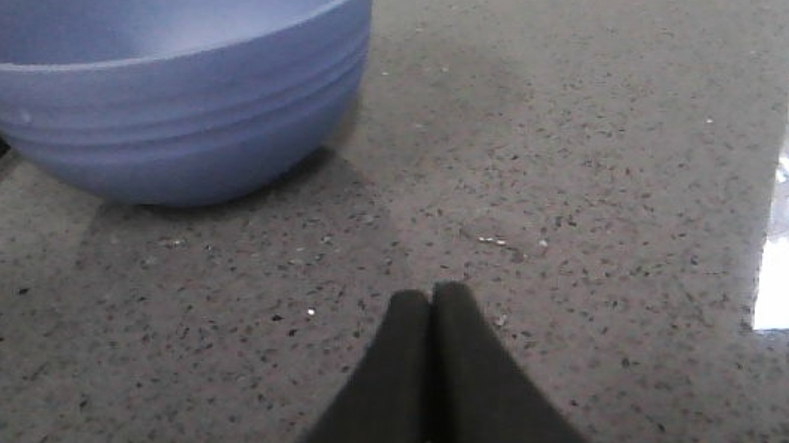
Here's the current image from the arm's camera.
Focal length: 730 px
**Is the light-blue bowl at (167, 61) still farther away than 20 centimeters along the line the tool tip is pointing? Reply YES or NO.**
NO

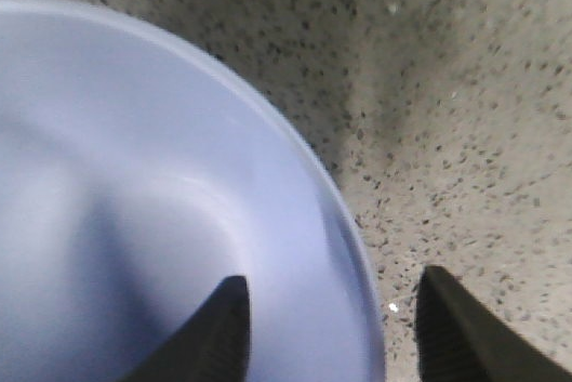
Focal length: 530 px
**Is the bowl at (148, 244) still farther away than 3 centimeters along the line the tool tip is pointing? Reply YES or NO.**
YES

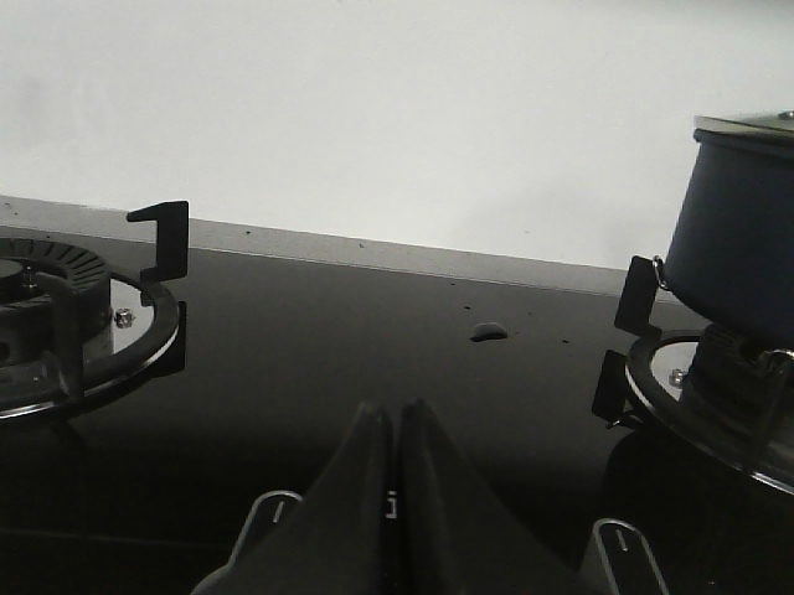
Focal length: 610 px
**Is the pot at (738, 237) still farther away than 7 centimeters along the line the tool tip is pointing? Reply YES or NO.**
YES

